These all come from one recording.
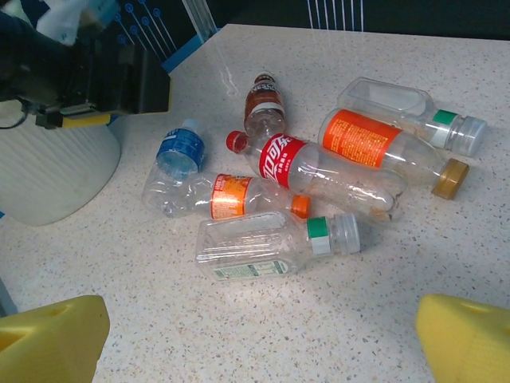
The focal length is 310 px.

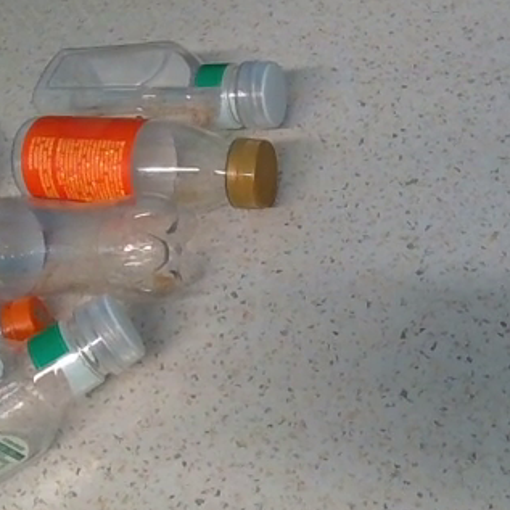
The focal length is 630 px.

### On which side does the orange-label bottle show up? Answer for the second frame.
Left.

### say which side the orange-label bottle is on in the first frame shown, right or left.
Right.

